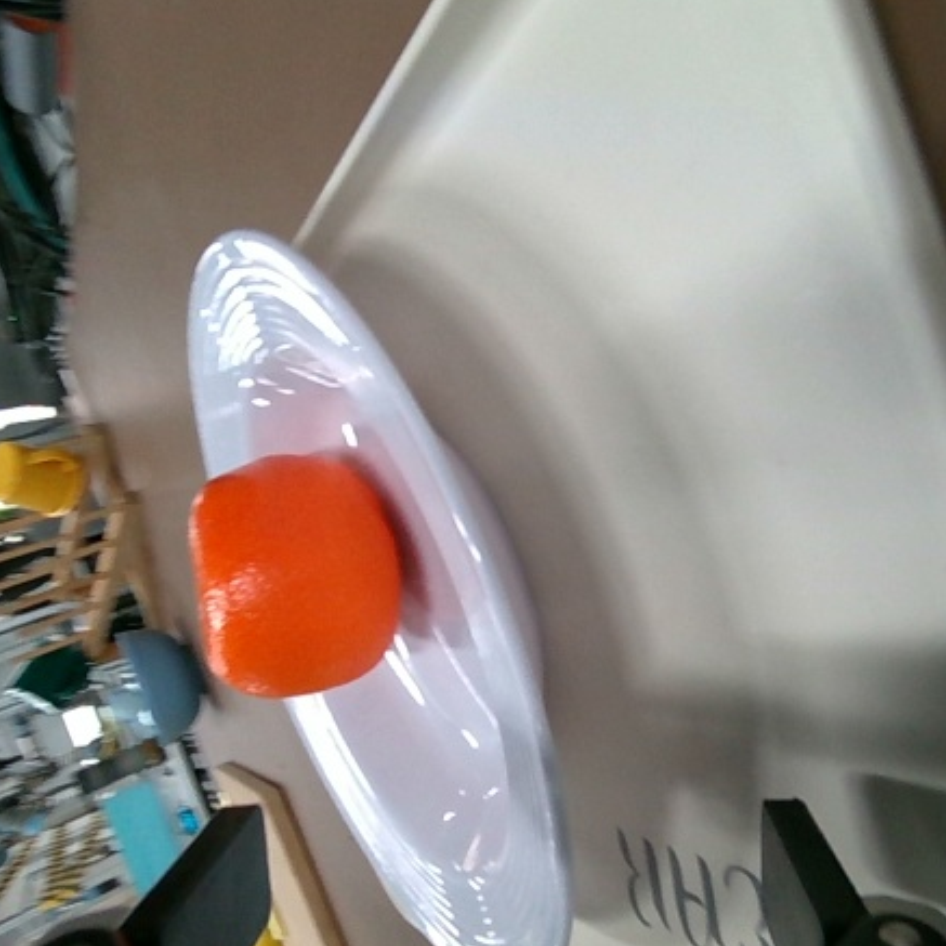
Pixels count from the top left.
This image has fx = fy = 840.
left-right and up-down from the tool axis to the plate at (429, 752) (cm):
4 left, 4 down
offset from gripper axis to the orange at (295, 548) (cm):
7 left, 4 up
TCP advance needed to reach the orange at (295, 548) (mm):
81
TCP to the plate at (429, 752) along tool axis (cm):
13
